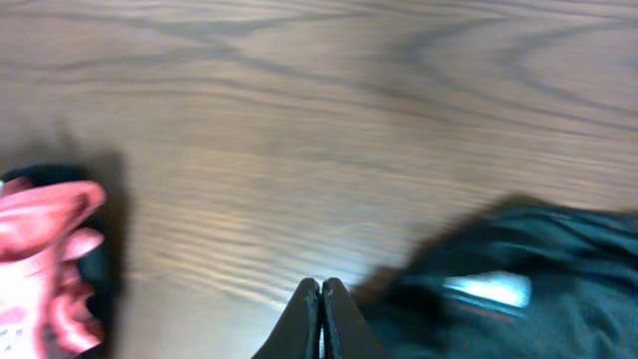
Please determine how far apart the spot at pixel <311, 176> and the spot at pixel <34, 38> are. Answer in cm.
38.4 centimeters
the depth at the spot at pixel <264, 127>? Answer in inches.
12.5 inches
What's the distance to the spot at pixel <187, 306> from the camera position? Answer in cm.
32.5 centimeters
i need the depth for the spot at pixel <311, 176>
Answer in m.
0.306 meters
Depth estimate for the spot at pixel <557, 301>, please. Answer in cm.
24.6 centimeters
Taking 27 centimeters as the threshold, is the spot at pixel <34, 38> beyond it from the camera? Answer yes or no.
yes
